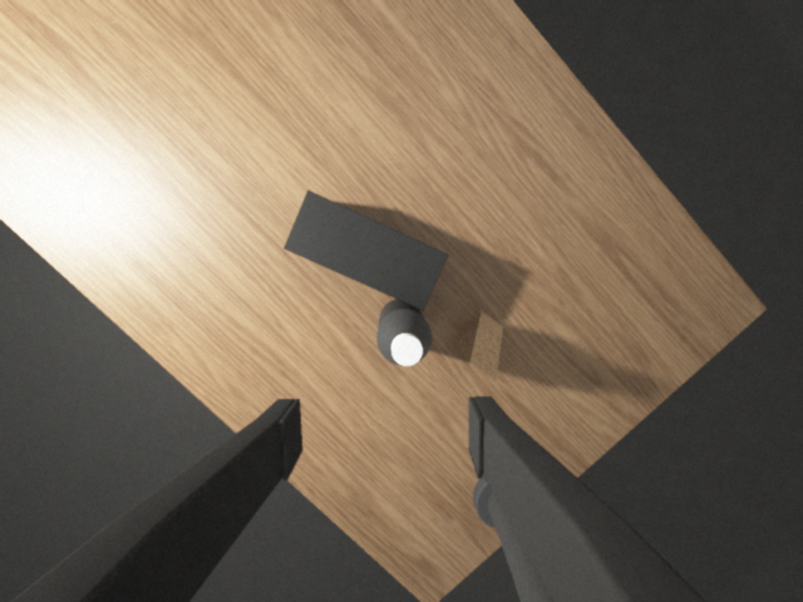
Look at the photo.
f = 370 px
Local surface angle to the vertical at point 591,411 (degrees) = 90
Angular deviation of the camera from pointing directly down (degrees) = 7
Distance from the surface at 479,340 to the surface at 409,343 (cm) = 16.9
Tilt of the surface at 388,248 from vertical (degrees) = 90
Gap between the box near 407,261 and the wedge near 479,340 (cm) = 8.2
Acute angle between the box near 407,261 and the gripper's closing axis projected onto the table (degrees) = 25
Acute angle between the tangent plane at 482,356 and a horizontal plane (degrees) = 57
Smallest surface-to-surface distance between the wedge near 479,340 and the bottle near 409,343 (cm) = 5.9
